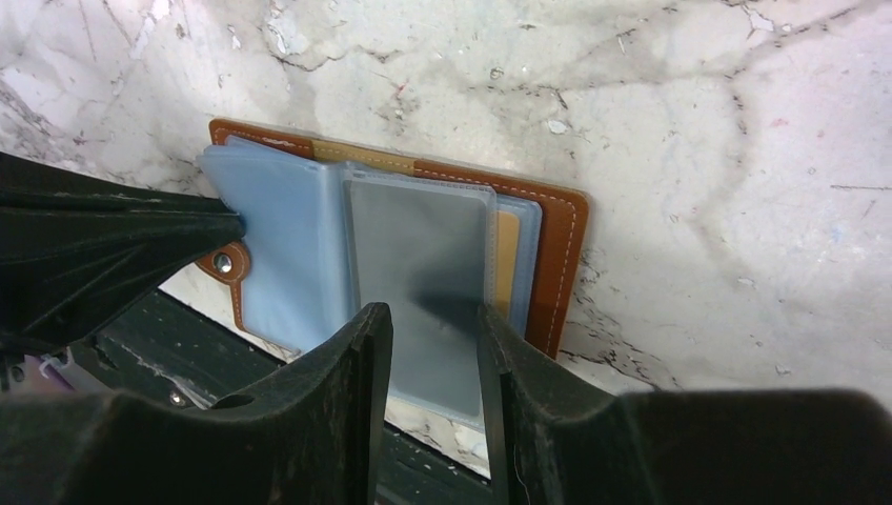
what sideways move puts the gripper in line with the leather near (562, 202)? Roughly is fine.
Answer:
4 cm right, more or less.
